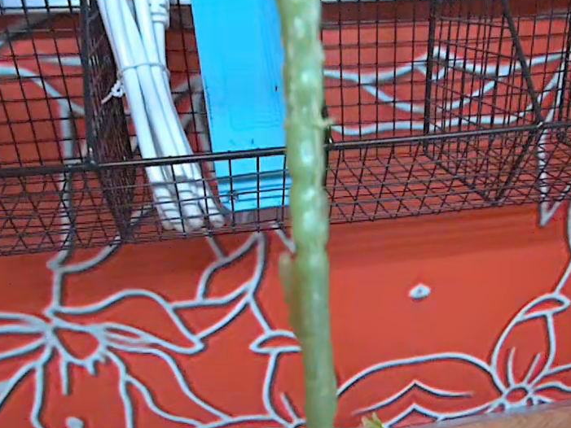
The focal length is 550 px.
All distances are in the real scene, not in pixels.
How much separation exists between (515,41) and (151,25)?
0.634 ft

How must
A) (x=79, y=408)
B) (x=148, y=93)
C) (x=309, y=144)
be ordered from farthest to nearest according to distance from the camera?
(x=79, y=408) > (x=148, y=93) > (x=309, y=144)

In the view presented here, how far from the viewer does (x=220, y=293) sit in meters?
0.479

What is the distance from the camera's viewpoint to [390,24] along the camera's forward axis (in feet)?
1.357

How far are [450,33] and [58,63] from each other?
0.286 m

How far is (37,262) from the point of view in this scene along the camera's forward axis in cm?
44.6

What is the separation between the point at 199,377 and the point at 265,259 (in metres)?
0.125

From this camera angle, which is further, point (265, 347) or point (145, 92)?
point (265, 347)

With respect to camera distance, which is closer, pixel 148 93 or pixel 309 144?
pixel 309 144

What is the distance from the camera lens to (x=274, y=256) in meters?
0.474

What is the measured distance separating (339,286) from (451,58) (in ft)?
0.664

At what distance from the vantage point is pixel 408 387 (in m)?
0.541

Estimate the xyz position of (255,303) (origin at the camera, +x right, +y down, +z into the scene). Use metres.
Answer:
(-0.025, 0.075, 0.486)

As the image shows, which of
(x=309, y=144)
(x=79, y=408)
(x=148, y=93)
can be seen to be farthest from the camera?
(x=79, y=408)

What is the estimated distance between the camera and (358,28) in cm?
41.4

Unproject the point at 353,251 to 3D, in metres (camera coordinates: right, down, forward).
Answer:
(0.063, 0.032, 0.485)

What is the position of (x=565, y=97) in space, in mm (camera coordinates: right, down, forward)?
(236, -90, 454)

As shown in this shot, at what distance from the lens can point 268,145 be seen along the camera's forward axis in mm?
294

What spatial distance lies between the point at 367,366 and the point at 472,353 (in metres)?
0.110

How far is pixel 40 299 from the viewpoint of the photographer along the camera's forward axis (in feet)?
1.500

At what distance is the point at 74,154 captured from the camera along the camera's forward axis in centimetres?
42.3

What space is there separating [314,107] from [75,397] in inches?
18.88
